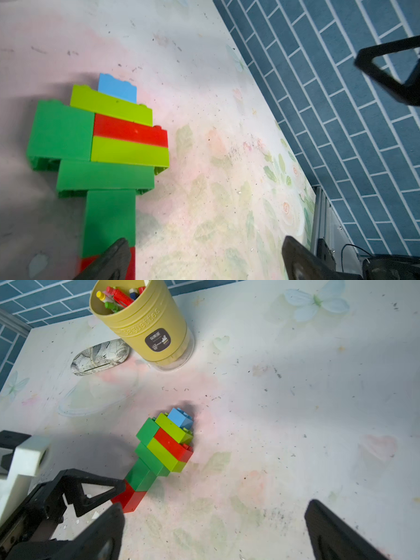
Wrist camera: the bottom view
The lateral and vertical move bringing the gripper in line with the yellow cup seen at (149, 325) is 10.0 centimetres left and 5.7 centimetres up.
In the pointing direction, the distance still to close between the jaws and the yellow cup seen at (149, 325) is 25.0 centimetres.
